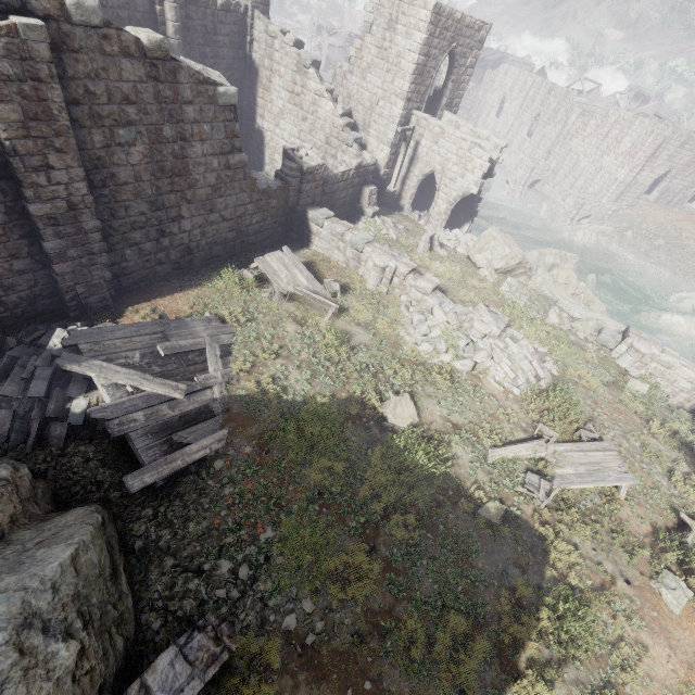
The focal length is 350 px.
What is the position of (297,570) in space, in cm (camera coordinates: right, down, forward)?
(-97, 430, 670)

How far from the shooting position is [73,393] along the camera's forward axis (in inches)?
314

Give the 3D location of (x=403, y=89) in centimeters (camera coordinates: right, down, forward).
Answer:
(314, -1448, 1952)

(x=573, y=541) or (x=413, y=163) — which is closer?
(x=573, y=541)

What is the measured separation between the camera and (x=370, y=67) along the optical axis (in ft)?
67.4

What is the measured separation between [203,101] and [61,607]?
466 inches

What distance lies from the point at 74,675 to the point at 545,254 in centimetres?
3193

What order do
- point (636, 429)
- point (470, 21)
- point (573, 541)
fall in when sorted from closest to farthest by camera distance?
point (573, 541) → point (636, 429) → point (470, 21)

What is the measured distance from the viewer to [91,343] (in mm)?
7918

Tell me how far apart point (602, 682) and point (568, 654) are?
2.02ft

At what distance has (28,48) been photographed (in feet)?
21.6

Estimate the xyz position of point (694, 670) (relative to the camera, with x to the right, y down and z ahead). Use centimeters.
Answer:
(676, 629, 677)

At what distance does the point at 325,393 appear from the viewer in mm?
9867

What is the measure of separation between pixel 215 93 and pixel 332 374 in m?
8.90

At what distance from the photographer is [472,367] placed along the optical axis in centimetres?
1197

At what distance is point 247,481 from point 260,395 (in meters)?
2.32

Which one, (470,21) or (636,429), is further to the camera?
(470,21)

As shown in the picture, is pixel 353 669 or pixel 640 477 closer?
pixel 353 669

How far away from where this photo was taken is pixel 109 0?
552 inches

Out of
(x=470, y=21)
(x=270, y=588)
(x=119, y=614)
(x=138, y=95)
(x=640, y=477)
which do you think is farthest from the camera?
(x=470, y=21)

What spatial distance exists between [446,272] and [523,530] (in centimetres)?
1181

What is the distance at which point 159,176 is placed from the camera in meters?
10.2

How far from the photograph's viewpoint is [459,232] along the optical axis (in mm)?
21750
